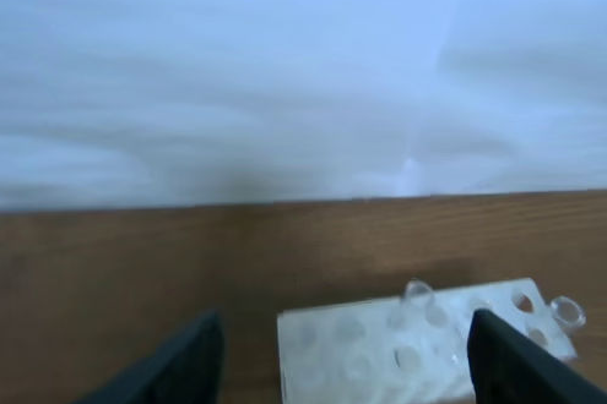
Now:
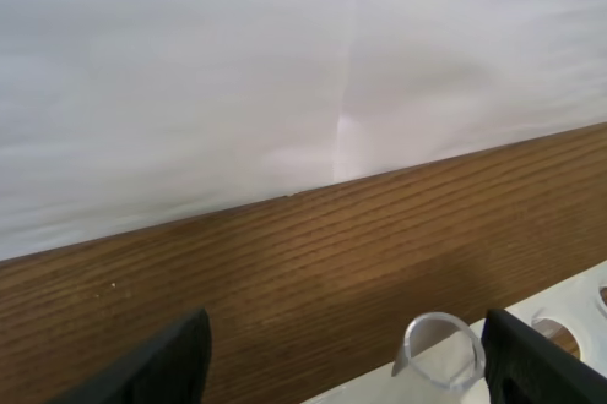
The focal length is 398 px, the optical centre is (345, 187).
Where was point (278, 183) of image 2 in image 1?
[359, 191]
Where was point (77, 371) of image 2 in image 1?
[236, 276]
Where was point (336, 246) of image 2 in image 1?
[388, 239]
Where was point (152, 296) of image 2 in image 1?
[276, 245]
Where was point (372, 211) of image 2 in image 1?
[416, 221]
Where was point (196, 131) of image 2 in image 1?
[320, 155]
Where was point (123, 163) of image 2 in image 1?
[275, 166]
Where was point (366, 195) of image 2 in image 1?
[414, 209]
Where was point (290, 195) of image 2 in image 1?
[364, 199]
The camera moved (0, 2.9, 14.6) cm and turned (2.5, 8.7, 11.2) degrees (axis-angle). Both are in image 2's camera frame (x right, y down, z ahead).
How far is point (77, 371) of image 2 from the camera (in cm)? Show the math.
Match in image 1: (236, 276)
Lens distortion: small
Corrected for the turn = (236, 276) rotated by (-2.5, -8.7, -11.2) degrees = (189, 327)
Disparity in x = 189 - 77 = 112 px
Pixels from centre = 189 - 345 = -156 px
Depth = (focal length · move right - pixels from centre · move ahead) / disparity = (398 · 0 - (-156) · 14.6) / 112 = (0 - (-2277.6)) / 112 = 2277.6 / 112 = 20.3 cm
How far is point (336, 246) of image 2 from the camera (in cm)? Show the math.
Match in image 1: (388, 239)
Lens distortion: small
Corrected for the turn = (388, 239) rotated by (-2.5, -8.7, -11.2) degrees = (339, 253)
Disparity in y = 253 - 246 = 7 px, too small to triangulate
Depth ≈ 25.7 cm
